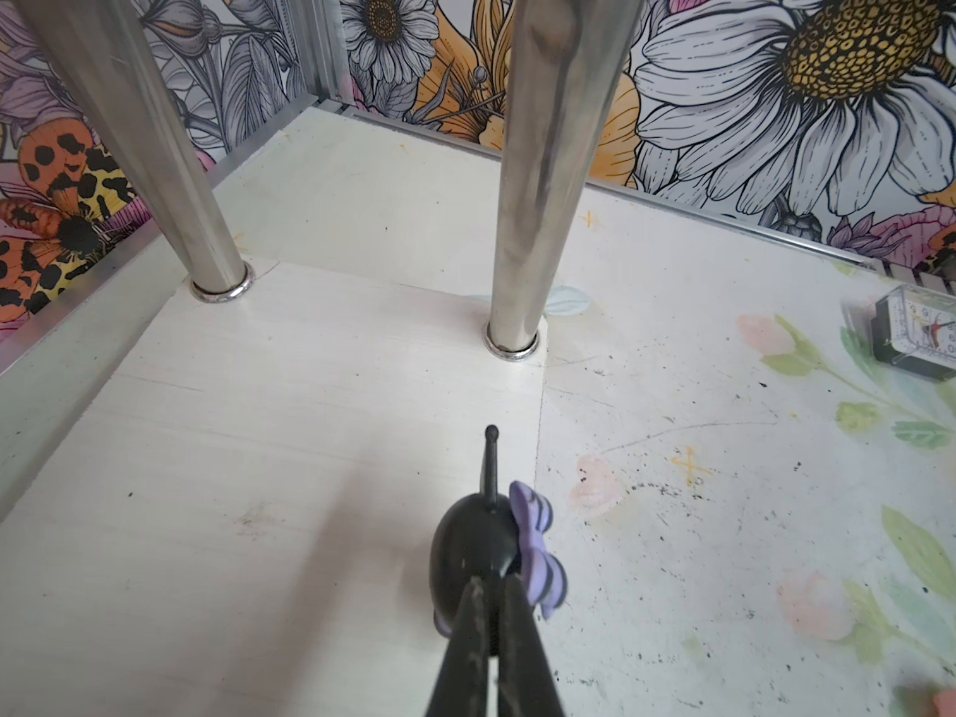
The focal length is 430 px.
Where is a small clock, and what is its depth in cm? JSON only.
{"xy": [924, 325], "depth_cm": 33.1}
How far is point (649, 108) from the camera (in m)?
0.44
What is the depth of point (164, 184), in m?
0.18
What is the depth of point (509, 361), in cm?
22.2
